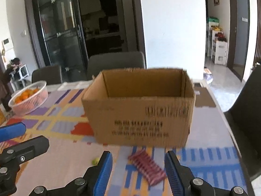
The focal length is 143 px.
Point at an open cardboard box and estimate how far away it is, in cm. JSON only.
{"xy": [141, 114], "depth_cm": 28.2}
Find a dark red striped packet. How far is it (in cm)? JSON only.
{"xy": [148, 166], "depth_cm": 30.3}
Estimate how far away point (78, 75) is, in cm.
178.4
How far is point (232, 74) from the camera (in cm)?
252.3
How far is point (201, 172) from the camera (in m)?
0.281
